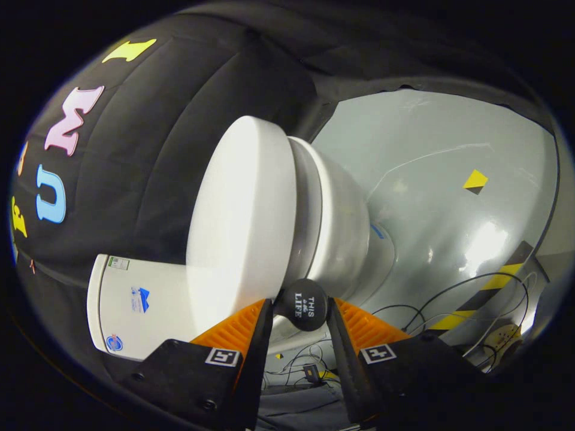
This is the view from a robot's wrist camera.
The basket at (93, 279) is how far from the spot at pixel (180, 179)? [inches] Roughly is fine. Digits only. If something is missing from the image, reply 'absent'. absent
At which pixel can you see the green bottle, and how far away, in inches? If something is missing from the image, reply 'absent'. absent
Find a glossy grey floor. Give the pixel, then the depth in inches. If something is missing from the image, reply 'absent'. (450, 179), 13 inches
